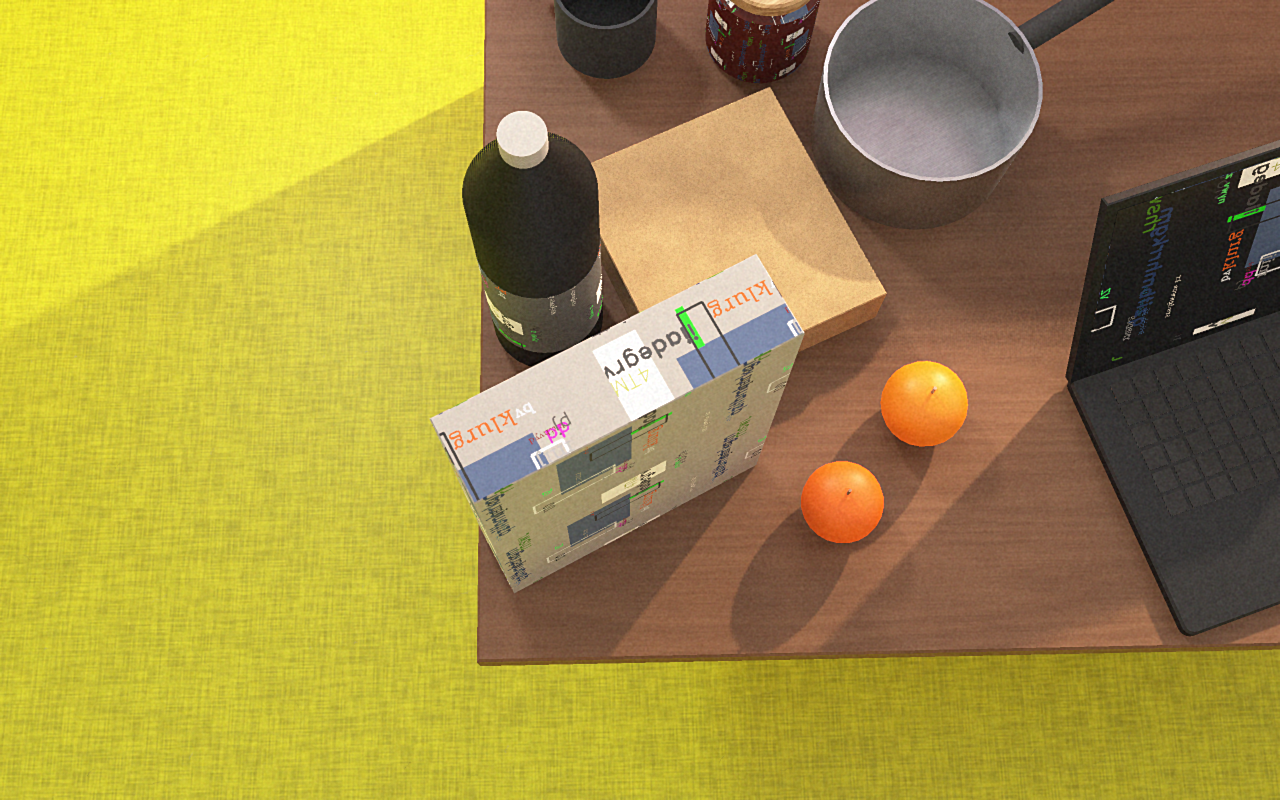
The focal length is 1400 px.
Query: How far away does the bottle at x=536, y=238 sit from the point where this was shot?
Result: 0.884 m.
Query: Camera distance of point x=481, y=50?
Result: 1.915 m.
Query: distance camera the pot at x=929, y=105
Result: 1.184 m.
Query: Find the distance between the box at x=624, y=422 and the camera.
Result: 0.786 m.
